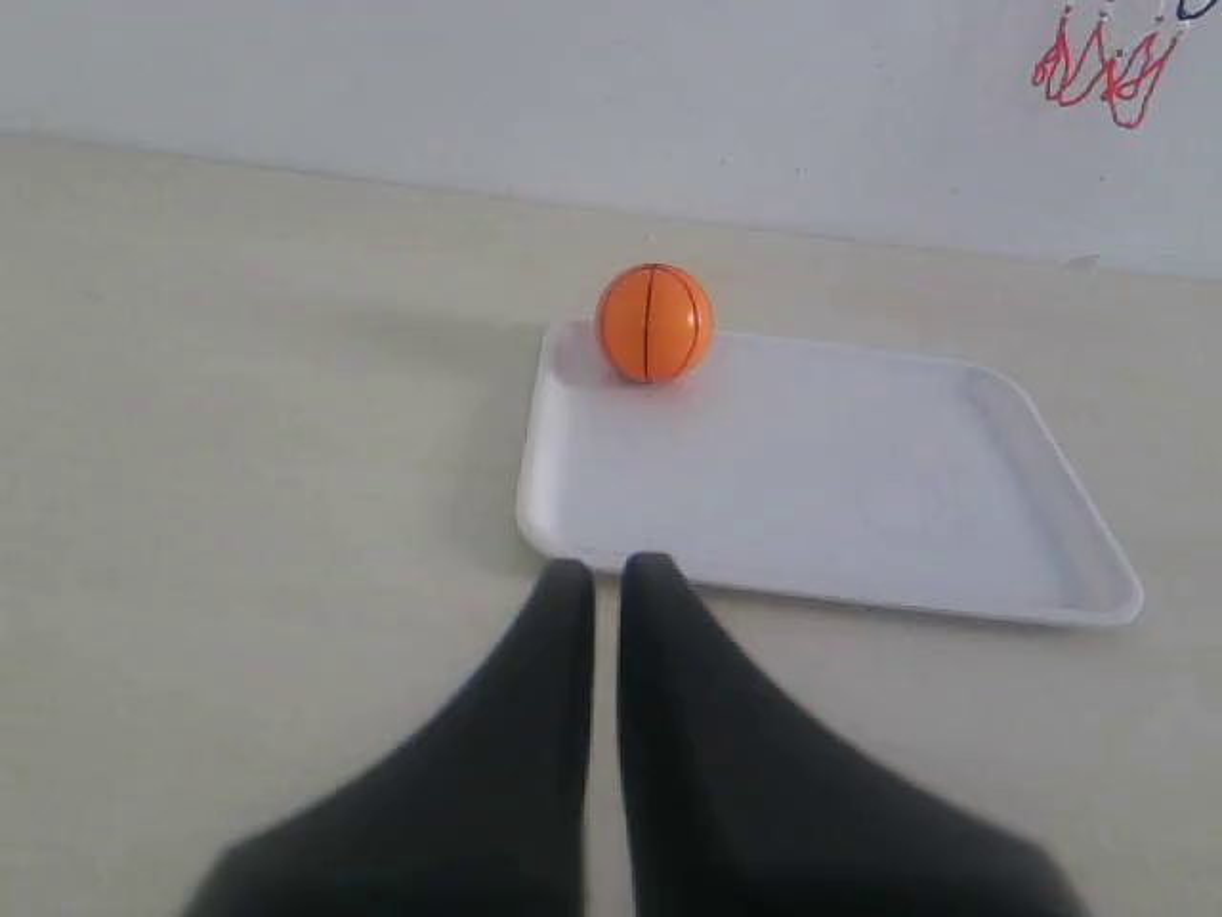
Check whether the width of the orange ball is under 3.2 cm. No.
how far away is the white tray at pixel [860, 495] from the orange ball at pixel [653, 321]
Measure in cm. About 12.7 cm.
